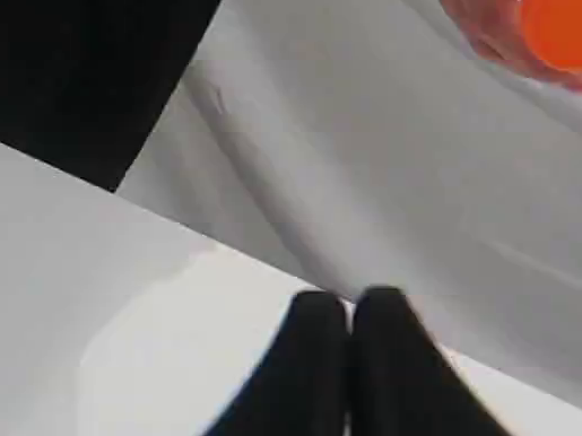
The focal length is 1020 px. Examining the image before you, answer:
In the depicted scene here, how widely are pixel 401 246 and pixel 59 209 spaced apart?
692 millimetres

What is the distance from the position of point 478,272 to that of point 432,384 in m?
1.202

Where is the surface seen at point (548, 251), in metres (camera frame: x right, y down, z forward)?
(0.311, 0.040, 1.226)

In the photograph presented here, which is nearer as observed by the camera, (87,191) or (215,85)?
(87,191)

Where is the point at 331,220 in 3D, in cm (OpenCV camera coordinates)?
(5.2, 0.3, 129.1)

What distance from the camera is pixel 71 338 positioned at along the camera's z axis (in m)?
0.556

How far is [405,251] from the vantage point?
1.294 meters

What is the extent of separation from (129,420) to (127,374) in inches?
1.28

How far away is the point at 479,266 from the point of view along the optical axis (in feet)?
4.156

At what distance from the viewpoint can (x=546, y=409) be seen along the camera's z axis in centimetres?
69.8

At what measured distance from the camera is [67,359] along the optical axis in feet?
1.775

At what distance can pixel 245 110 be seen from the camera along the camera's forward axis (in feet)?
4.091

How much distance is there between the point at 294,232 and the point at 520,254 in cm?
28.5

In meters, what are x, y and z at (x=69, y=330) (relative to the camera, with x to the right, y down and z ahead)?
(-0.118, 0.059, 0.561)

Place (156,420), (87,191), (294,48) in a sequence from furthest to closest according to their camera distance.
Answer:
(294,48) > (87,191) > (156,420)

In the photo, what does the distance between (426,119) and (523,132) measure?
113 mm

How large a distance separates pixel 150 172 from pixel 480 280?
0.450m

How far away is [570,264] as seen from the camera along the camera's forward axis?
122.9 centimetres

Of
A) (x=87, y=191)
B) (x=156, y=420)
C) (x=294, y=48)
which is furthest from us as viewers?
(x=294, y=48)

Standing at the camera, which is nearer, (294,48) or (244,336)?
(244,336)

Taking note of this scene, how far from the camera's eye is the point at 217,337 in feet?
2.009

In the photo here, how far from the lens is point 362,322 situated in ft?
0.357
